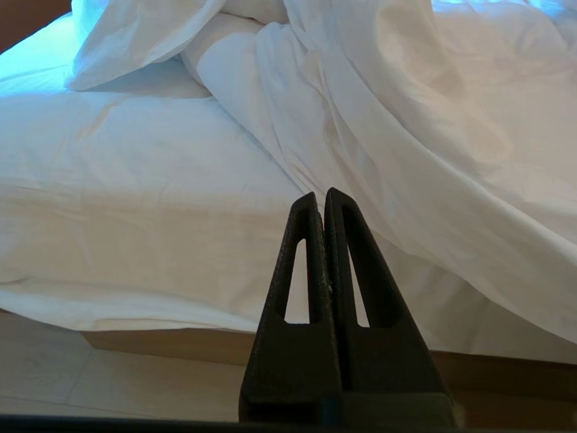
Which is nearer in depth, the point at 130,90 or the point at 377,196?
The point at 377,196 is nearer.

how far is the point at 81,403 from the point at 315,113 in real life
I get 0.812 metres.

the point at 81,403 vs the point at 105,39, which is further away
That's the point at 81,403.

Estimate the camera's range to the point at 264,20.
0.554 metres from the camera.

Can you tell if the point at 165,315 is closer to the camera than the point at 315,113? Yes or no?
No

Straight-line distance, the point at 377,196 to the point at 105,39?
About 0.459 metres, straight-line.

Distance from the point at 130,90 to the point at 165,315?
About 0.350 metres apart.

